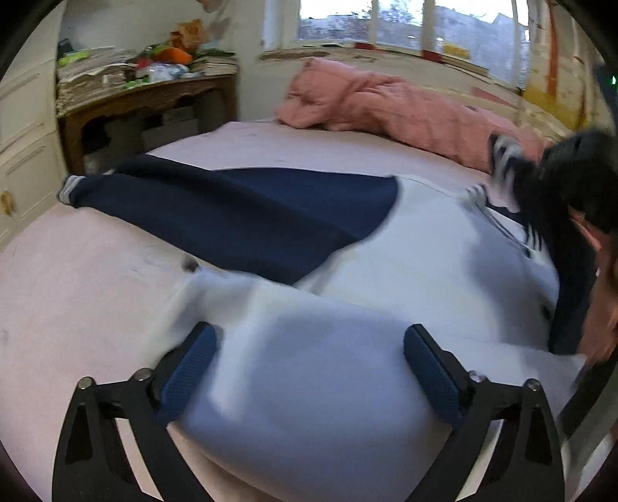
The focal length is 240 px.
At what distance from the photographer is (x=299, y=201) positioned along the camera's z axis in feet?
0.808

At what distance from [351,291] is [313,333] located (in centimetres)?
5.6

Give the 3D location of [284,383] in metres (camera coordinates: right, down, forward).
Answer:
(-0.012, 0.065, 0.111)

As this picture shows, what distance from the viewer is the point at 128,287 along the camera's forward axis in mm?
160

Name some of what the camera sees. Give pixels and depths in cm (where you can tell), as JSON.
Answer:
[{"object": "pale pink bed", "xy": [97, 294]}, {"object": "rumpled pink quilt", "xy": [386, 104], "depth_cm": 52.3}]

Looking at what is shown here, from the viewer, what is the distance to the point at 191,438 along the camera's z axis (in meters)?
0.083

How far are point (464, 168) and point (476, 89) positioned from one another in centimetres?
49.8

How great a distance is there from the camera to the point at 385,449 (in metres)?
0.088

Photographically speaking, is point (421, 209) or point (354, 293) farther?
point (421, 209)

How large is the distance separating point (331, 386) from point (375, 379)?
2.4 centimetres

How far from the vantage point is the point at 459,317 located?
15.6cm

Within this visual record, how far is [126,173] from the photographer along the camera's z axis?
30.1 centimetres

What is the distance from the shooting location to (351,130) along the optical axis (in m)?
0.645

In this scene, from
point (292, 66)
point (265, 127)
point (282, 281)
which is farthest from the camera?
point (292, 66)

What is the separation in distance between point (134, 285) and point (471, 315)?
28.3cm

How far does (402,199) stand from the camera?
0.283 meters

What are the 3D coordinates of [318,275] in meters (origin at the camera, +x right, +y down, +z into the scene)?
(0.008, 0.012, 0.171)

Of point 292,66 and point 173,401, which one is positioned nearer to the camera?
point 173,401
